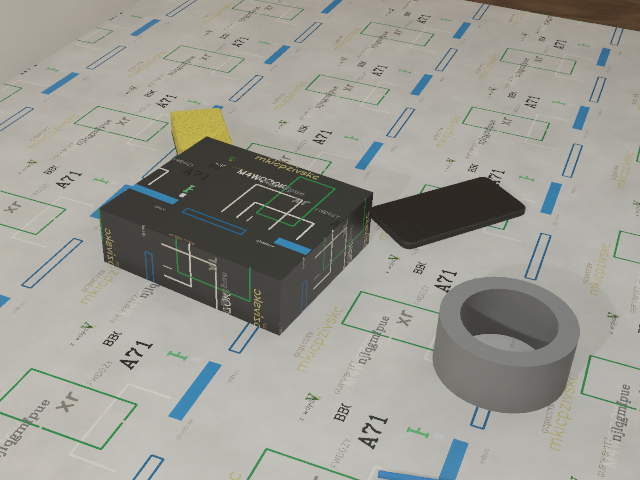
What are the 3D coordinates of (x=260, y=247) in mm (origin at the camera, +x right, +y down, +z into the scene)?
(-49, 6, 761)

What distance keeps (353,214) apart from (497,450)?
25.0 centimetres

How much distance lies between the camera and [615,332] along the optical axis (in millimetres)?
782

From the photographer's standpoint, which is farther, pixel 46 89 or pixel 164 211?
pixel 46 89

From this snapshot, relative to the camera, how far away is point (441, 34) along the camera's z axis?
1.306m

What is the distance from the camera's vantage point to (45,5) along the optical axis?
3.794 ft

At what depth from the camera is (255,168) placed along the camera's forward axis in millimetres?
865

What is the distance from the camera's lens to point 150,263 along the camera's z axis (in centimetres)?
79.9

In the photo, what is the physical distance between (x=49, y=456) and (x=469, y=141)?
0.602 metres

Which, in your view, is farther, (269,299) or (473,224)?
(473,224)

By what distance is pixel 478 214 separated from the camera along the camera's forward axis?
2.983ft

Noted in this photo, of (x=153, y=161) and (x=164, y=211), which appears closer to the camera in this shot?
(x=164, y=211)

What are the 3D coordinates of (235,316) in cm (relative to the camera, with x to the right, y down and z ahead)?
(-7.1, 6.4, 77.5)

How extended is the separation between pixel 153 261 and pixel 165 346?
0.087 m

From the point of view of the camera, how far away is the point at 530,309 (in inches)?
29.41

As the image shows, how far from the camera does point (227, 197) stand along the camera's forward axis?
82.2cm

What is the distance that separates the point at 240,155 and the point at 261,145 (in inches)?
5.49

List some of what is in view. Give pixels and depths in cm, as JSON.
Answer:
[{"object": "phone", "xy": [446, 212], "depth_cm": 91.0}]
